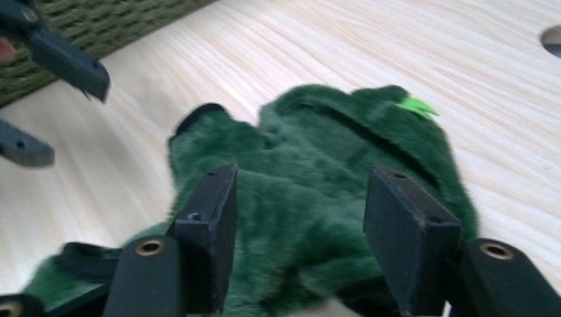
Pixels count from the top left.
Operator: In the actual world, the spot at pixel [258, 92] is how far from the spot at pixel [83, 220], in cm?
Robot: 15.6 centimetres
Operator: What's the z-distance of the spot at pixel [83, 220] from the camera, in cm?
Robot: 21.2 centimetres
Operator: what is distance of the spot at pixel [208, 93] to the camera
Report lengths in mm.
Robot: 271 millimetres
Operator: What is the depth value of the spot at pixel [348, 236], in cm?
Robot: 13.3 centimetres
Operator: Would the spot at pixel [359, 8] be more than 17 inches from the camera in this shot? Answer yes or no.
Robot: No
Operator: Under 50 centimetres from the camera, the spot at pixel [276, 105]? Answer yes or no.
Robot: Yes
